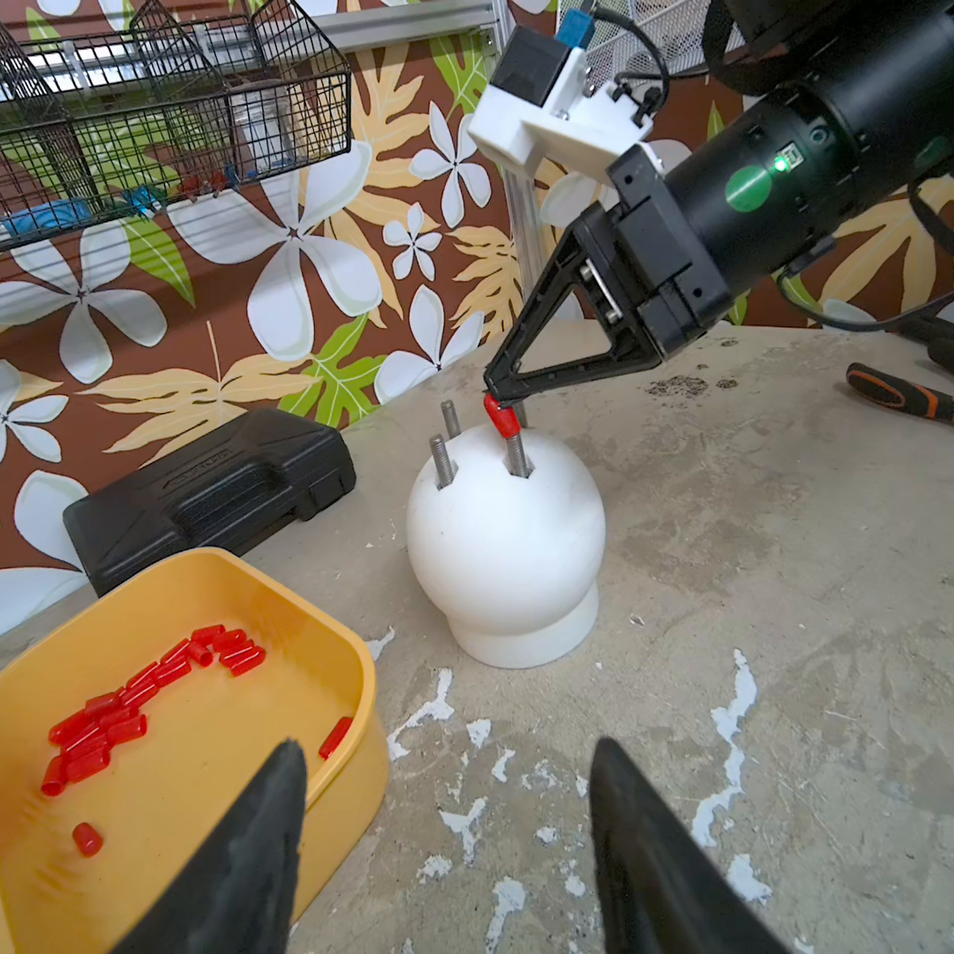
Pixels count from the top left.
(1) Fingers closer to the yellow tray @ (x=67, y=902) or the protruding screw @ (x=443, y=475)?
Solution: protruding screw
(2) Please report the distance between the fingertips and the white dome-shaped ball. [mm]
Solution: 177
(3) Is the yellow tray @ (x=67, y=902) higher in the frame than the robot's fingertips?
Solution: no
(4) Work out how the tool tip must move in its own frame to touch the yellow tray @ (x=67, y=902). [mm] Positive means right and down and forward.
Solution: (-176, 189, 72)
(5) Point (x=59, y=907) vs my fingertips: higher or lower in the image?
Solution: lower
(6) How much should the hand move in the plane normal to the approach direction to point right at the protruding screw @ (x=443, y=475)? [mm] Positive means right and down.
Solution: (-4, 42)
